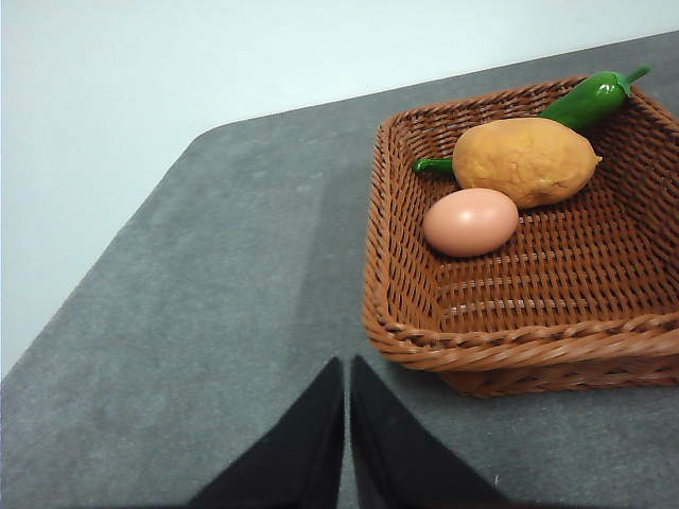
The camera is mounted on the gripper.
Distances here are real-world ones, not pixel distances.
The spot at (77, 385) and the spot at (554, 425) are 28.4 centimeters apart.
The z-distance from the camera to the spot at (185, 214) is 49.3 centimeters.
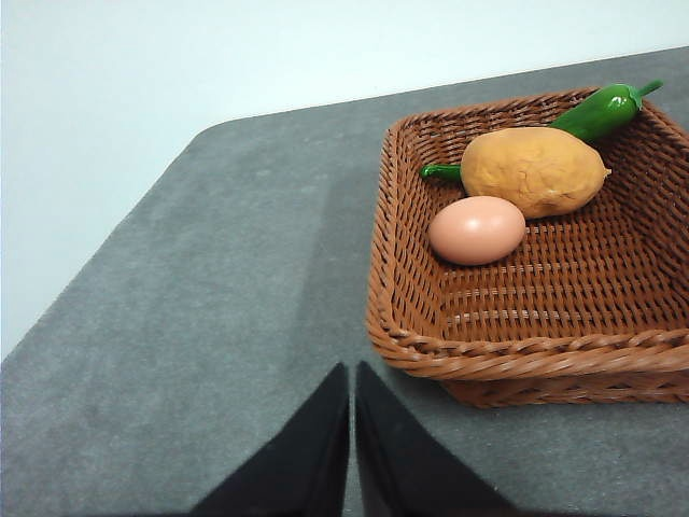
The spot at (573, 274) and the spot at (104, 40) are 68.8 centimeters apart.
The z-distance from the camera to the spot at (107, 413) is 28.3 centimeters.
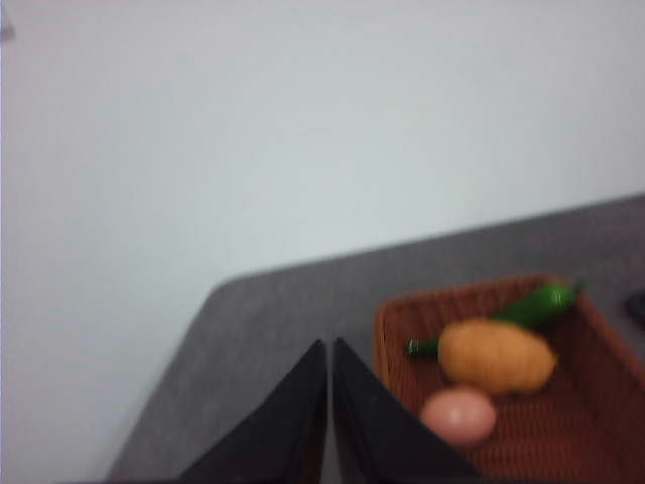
The spot at (333, 315) and the spot at (405, 266) are 15.2 centimeters apart.
The z-distance from the camera to the spot at (610, 19) is 66.1 centimeters.
